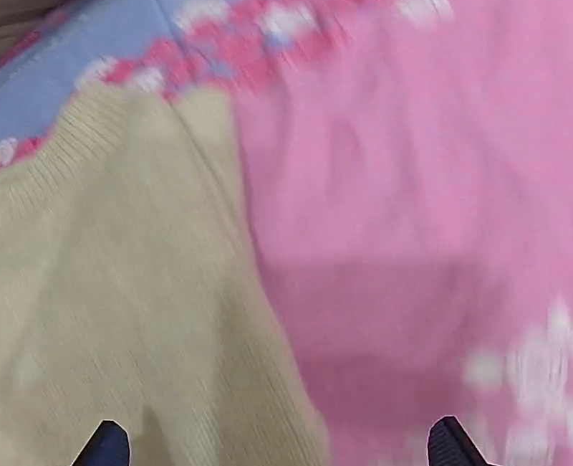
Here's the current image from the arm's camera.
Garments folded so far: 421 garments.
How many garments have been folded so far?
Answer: 421 garments
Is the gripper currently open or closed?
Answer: The gripper is open.
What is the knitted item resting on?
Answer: The knitted item is resting on a pink patterned fabric.
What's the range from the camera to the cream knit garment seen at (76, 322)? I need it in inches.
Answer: 6.6 inches
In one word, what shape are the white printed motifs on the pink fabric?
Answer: Floral
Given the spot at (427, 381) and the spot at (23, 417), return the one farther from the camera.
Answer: The spot at (23, 417)
